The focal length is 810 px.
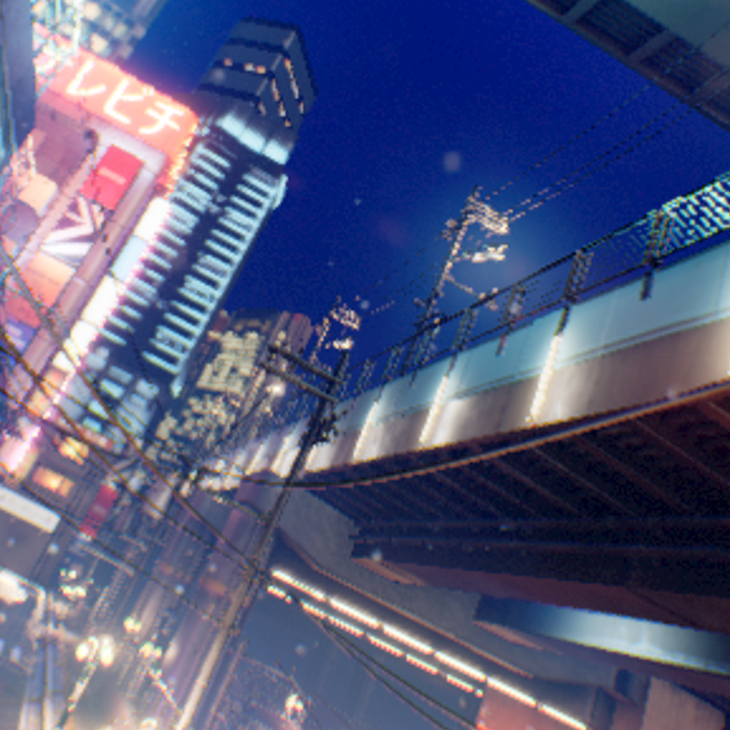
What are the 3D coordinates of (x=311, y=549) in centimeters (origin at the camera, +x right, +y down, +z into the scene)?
(-207, 638, 3191)

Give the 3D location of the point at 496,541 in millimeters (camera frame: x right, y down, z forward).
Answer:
(3220, 4111, 21759)

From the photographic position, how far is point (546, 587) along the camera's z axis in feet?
69.2

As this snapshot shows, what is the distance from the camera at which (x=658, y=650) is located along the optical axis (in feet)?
78.6

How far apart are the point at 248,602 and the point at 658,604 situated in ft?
57.5

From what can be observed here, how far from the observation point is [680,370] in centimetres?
1214

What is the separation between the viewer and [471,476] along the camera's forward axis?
21.9 metres

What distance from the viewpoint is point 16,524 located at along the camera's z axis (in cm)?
7237

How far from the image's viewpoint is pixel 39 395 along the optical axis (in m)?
52.3

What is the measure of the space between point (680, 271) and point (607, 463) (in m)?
4.08

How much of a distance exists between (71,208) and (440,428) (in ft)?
133

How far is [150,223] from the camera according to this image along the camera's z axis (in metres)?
56.3

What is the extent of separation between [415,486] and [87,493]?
5649cm

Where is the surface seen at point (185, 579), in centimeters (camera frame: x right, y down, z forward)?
(-936, 1038, 4428)

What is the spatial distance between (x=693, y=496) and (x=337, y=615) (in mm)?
34462

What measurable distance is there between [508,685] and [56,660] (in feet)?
59.6

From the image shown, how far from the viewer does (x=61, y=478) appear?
245ft

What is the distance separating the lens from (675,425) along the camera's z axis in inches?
544
